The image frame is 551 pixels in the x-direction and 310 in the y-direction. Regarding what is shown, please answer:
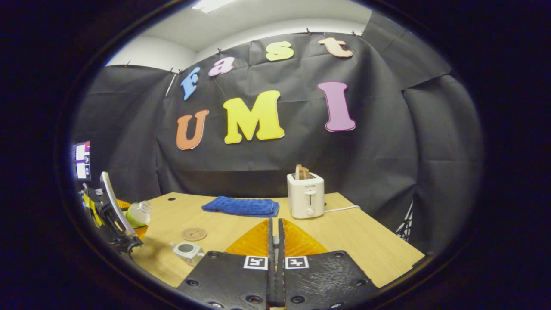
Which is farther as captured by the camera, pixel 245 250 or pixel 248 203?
pixel 248 203

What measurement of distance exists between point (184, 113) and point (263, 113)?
68.0 cm

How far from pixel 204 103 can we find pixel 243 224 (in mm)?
907

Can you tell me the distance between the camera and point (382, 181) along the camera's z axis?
53.1 centimetres

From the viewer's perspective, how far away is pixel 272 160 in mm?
707

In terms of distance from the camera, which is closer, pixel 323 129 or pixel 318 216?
pixel 318 216

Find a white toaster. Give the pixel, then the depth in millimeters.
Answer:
(305, 196), 452 millimeters

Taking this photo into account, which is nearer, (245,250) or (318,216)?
(245,250)

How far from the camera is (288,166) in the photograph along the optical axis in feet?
2.268

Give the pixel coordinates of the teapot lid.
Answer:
(275,240)

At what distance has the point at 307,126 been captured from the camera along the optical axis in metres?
0.653

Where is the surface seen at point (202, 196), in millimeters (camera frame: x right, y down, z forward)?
(-476, 282, 765)

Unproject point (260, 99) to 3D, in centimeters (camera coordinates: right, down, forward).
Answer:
(-9.3, -38.3, 72.6)

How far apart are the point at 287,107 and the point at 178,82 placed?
1.187 metres

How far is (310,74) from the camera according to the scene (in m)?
0.643

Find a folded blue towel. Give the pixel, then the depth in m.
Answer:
(242, 206), 0.590 m

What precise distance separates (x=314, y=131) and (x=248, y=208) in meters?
0.509

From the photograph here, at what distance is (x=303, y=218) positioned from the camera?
0.458m

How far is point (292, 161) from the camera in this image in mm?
685

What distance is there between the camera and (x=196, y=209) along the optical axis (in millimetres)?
559
